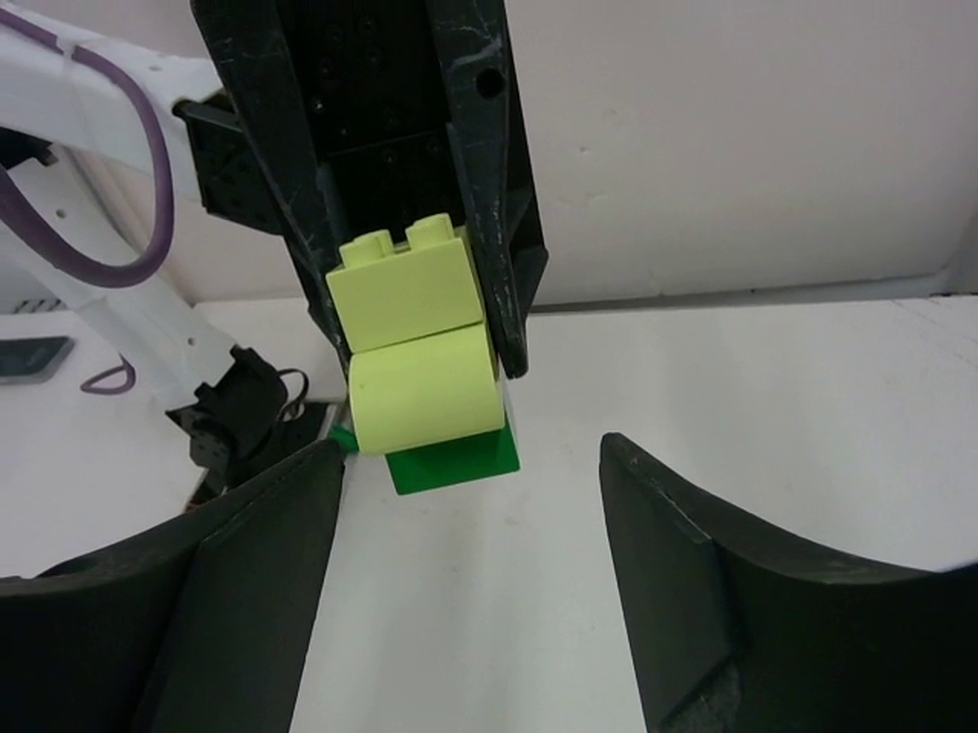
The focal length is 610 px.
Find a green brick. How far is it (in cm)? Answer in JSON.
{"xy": [480, 457], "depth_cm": 14.2}
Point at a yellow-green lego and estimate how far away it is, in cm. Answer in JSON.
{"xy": [408, 290], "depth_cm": 13.3}
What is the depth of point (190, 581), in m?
0.07
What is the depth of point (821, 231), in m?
0.72
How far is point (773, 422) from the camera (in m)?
0.56
